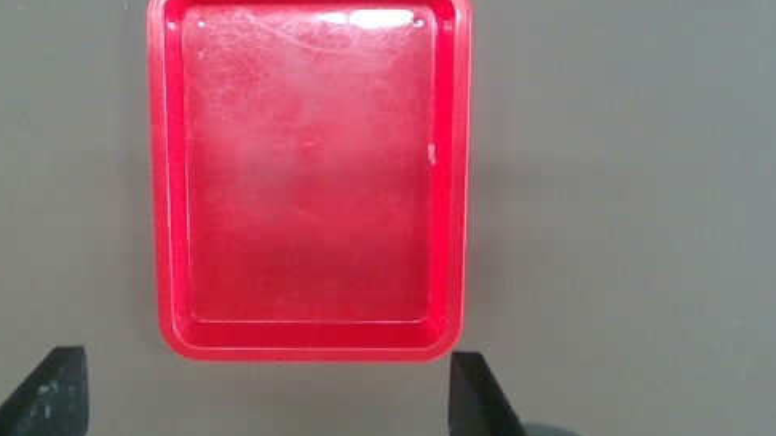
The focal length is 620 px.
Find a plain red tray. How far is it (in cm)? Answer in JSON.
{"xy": [308, 90], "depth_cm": 54.1}
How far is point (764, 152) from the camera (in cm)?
54.3
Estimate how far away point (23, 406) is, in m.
0.12
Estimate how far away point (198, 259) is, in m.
0.56
